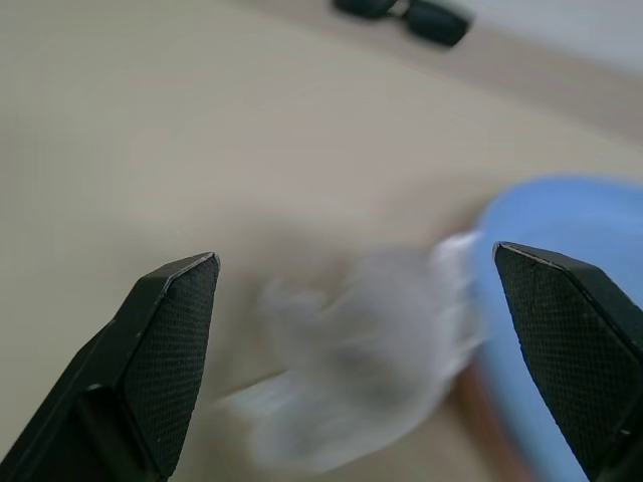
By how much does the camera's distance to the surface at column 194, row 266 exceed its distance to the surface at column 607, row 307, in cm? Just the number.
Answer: 2.1
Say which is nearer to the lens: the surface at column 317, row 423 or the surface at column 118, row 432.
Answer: surface at column 118, row 432
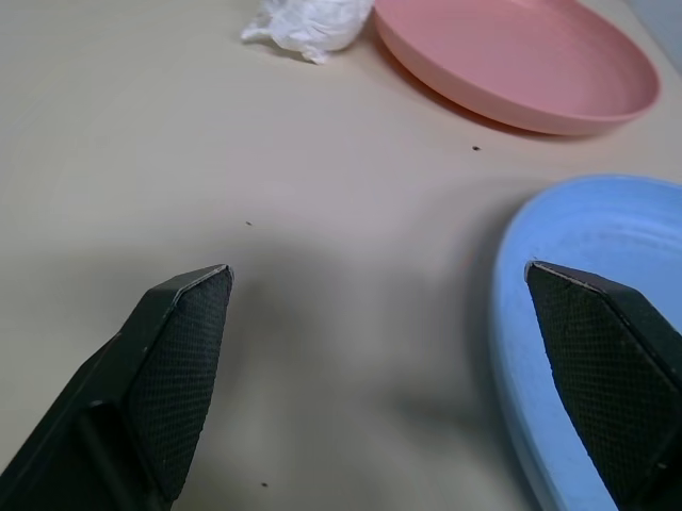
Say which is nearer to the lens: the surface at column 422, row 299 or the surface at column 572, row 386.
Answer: surface at column 572, row 386
